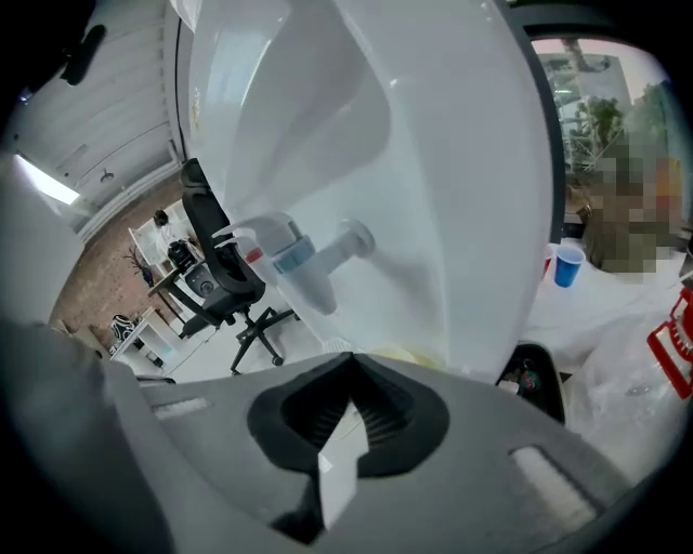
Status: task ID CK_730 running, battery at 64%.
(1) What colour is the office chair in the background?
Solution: Black
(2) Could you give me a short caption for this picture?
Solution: A wrist camera faces the taps of a white water dispenser, with an office on one side and a window on the other.
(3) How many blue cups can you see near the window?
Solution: One
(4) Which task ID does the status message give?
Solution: The task ID is CK_730.
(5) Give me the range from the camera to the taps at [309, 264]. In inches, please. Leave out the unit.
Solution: 3.1
